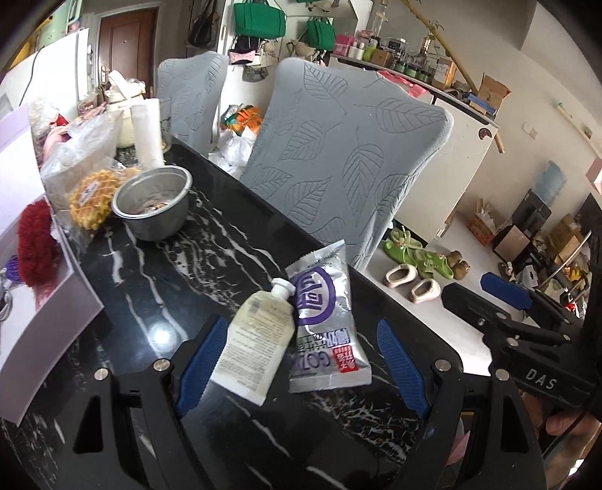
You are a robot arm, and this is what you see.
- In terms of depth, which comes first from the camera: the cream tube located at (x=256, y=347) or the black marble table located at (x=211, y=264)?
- the cream tube
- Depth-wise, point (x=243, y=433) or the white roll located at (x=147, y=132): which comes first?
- point (x=243, y=433)
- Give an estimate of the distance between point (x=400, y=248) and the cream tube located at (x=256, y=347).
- ~52.8 inches
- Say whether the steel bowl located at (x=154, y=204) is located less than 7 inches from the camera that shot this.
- no
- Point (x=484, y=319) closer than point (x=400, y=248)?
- yes
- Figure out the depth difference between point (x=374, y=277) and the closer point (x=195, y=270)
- ~39.8 inches
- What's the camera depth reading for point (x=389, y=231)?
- ~55.0 inches
